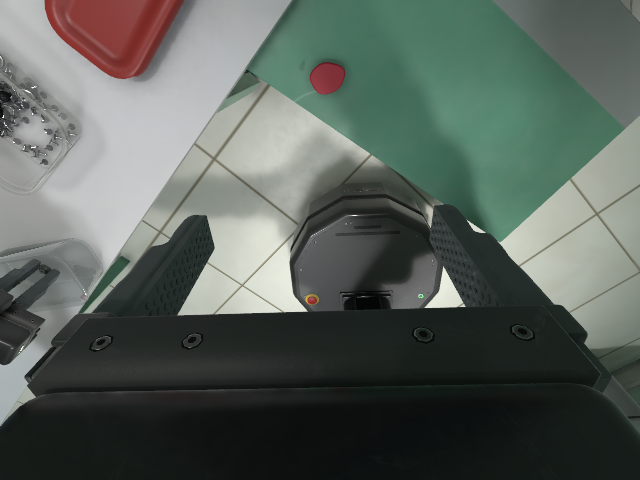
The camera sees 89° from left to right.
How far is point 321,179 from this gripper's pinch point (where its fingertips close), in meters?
1.04

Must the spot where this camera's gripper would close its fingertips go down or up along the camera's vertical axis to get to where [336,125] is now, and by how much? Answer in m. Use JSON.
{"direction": "up", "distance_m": 0.136}

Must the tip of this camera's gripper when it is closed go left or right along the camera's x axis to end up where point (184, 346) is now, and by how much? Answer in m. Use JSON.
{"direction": "left", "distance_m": 0.029}

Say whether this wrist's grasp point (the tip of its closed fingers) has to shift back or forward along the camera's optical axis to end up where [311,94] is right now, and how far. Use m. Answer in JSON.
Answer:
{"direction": "forward", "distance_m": 0.222}

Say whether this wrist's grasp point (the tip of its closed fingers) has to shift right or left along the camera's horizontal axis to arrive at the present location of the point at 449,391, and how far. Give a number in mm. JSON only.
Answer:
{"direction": "right", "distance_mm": 23}

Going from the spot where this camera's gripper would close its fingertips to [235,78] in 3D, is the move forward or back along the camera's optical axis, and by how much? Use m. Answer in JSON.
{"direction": "forward", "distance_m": 0.202}

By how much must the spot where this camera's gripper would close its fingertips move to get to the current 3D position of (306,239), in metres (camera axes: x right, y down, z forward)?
(-0.042, 0.005, 0.847)

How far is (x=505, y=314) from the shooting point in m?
0.07

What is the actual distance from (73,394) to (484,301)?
0.365 ft

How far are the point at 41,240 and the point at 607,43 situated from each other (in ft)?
2.52

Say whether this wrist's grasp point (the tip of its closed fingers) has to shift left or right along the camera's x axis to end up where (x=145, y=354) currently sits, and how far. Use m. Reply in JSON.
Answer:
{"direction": "left", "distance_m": 0.037}

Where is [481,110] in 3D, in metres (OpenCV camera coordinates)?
(0.196, -0.157, 0.392)

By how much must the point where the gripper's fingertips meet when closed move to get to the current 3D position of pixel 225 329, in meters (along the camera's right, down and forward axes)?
(-0.021, 0.027, -0.090)

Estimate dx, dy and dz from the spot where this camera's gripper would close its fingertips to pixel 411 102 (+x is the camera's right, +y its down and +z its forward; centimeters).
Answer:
(11.0, -15.9, 22.5)

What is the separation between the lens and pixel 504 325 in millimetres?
71

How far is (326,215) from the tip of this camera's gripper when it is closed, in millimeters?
847

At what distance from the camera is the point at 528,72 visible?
1.217 feet

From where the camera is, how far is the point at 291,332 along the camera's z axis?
2.84 inches

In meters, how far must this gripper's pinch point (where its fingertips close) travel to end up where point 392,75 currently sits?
0.29

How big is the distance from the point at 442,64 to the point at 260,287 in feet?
3.98
